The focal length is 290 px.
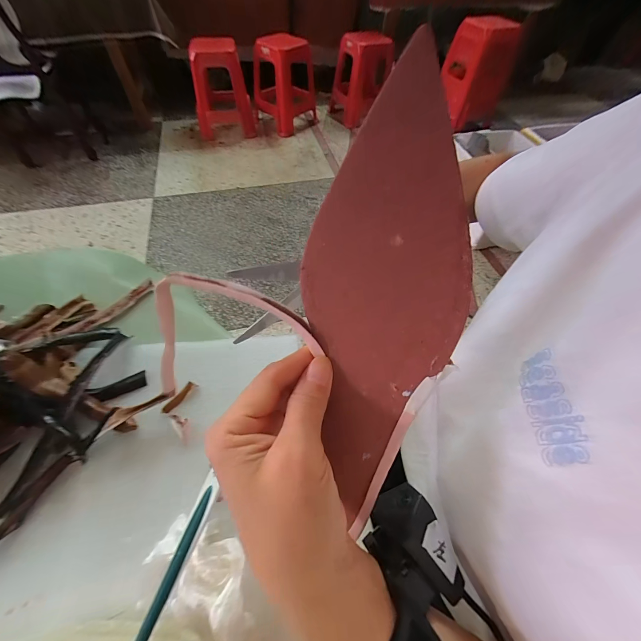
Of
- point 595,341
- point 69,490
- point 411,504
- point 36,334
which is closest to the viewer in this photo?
point 595,341

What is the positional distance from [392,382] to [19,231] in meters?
1.985

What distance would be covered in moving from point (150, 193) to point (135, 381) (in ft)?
5.664

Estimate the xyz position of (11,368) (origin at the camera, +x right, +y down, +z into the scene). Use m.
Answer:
(-0.261, 0.041, 0.237)

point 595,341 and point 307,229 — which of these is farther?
point 307,229

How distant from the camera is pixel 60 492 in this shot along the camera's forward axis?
0.729ft

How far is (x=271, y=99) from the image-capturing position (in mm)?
2168

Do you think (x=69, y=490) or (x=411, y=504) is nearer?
(x=411, y=504)

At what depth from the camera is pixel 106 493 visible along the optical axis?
230mm

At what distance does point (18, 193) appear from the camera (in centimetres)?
150.1

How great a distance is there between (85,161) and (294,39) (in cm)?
148.5

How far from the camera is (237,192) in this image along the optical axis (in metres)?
1.638

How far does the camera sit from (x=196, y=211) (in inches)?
59.64

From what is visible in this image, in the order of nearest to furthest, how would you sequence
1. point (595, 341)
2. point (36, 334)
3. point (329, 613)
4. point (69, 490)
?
point (329, 613) → point (595, 341) → point (69, 490) → point (36, 334)

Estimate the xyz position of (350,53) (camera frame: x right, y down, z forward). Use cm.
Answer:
(21.9, -200.2, 215.8)

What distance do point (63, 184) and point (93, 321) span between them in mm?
1846

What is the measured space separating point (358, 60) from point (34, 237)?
2297 mm

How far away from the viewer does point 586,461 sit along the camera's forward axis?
13.7 cm

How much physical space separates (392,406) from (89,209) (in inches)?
75.80

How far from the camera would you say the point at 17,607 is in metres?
0.185

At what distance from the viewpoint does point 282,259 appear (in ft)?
4.577

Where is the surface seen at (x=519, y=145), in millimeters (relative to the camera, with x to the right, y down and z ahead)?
(1047, -925, 1541)

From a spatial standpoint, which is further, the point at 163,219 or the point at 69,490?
the point at 163,219
